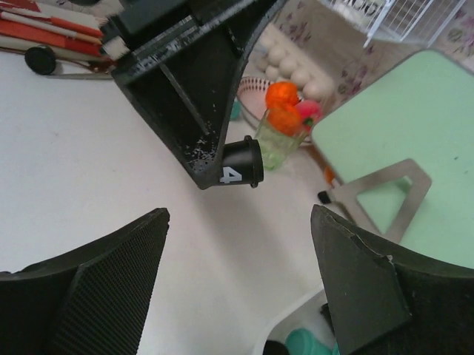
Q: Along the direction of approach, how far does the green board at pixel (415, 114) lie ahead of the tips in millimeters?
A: 265
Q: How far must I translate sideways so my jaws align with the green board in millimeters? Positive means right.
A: 266
